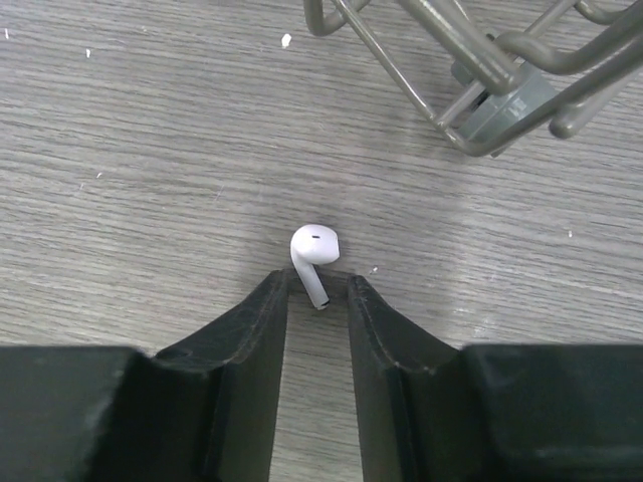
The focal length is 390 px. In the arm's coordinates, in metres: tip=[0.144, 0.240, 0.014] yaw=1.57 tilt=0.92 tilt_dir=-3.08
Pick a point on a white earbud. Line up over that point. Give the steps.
White earbud: pixel (312, 246)
Spot straight below the gripper: (315, 287)
Gap right in the image ≈ 0.000 m
Gap up in the image ≈ 0.016 m
Image right, in the arm's axes = (cos(yaw), sin(yaw)) = (cos(1.57), sin(1.57)) = (0.001, 1.000)
Image up, in the arm's axes = (-sin(yaw), cos(yaw)) = (-1.000, 0.001)
Move = gap right × image right + gap up × image up = 0.000 × (0.001, 1.000) + 0.016 × (-1.000, 0.001) = (-0.016, 0.000) m
Goal = tip + move = (0.144, 0.240) + (-0.016, 0.000) = (0.128, 0.240) m
Distance to move = √((-0.016)² + 0.000²) = 0.016 m
Lined up to begin with (within 0.02 m)? 0.016 < 0.02, so yes
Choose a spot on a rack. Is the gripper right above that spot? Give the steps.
Rack: pixel (500, 108)
Spot straight below the gripper: (315, 287)
Gap right in the image ≈ 0.056 m
Gap up in the image ≈ 0.055 m
Image right, in the arm's axes = (cos(yaw), sin(yaw)) = (cos(1.57), sin(1.57)) = (0.001, 1.000)
Image up, in the arm's axes = (-sin(yaw), cos(yaw)) = (-1.000, 0.001)
Move = gap right × image right + gap up × image up = 0.056 × (0.001, 1.000) + 0.055 × (-1.000, 0.001) = (-0.055, 0.056) m
Goal = tip + move = (0.144, 0.240) + (-0.055, 0.056) = (0.089, 0.296) m
Distance to move = √((-0.055)² + 0.056²) = 0.078 m
Lined up (within 0.02 m)? 0.078 ≥ 0.02, so no
